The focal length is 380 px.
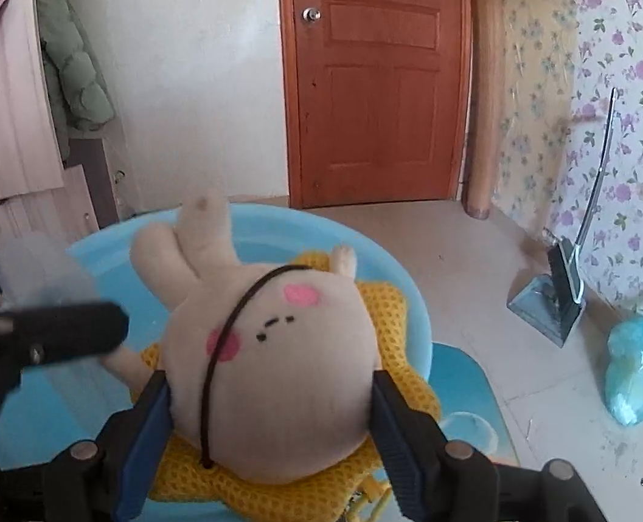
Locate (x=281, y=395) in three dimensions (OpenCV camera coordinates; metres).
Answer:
(-0.010, 0.035, 0.093)

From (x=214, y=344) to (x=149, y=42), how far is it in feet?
4.988

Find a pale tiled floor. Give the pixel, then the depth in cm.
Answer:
(488,262), 141.1 cm

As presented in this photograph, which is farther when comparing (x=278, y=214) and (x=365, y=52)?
(x=365, y=52)

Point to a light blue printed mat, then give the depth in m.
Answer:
(469, 402), 0.247 m

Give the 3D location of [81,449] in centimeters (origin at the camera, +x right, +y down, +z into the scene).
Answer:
(-5.2, 4.2, 6.2)

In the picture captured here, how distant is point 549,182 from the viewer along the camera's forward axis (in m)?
1.306

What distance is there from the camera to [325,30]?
1.318m

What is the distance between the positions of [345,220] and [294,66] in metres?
0.708

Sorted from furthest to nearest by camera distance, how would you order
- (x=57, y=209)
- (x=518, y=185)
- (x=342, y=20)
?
(x=518, y=185) > (x=342, y=20) > (x=57, y=209)

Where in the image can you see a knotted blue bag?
(640, 374)

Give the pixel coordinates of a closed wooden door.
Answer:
[373, 51]

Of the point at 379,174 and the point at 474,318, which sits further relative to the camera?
the point at 379,174

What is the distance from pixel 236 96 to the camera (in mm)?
1394

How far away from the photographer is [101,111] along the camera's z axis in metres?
1.002

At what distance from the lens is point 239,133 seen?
1485mm

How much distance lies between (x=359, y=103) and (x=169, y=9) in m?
0.886

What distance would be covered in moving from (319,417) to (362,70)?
161.3cm

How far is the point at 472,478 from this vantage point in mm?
65

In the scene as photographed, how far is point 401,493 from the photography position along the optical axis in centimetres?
7.4

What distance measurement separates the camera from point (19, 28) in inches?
19.23

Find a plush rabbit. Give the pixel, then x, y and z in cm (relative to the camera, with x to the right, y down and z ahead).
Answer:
[277, 380], at (-1.1, 3.1, 9.4)
